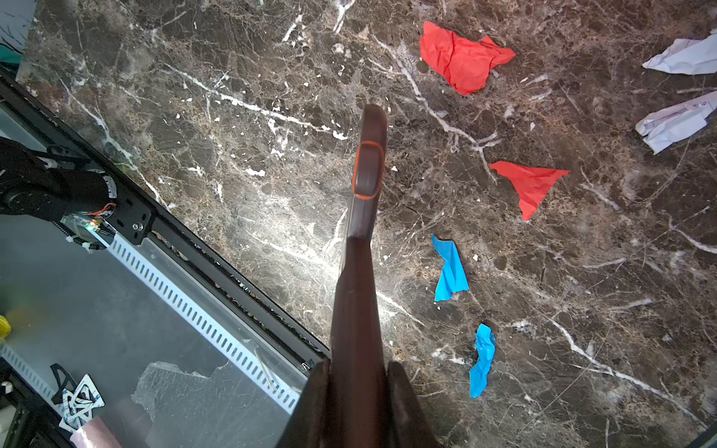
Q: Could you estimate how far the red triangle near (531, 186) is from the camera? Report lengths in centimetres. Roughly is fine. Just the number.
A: 30
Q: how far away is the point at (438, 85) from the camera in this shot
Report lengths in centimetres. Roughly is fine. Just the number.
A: 31
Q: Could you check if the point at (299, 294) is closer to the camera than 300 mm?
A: no
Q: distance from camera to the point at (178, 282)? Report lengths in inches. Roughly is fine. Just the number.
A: 17
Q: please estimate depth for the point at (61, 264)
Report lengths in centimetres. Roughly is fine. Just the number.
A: 47
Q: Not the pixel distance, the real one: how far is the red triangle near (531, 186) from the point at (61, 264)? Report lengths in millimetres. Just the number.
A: 786
